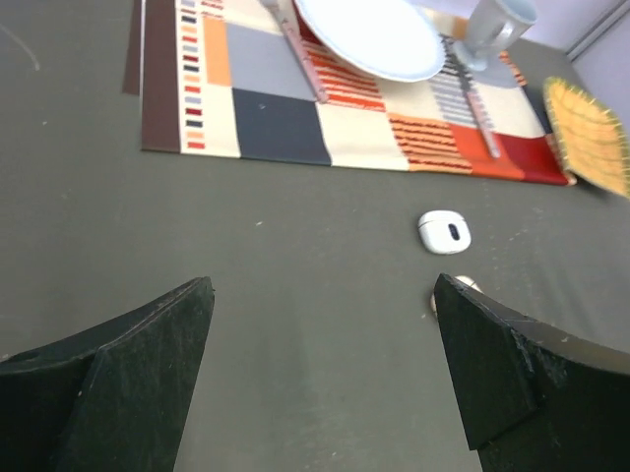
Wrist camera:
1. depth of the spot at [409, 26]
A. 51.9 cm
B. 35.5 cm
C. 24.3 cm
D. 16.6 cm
A.
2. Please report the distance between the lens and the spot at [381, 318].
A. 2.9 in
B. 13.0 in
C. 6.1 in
B.
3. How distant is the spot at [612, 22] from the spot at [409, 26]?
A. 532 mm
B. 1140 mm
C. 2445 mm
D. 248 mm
A.
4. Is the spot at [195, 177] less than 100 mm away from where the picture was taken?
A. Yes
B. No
B.
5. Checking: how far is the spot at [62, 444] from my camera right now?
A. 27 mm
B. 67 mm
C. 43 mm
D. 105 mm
B.
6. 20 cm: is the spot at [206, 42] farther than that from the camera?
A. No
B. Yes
B.
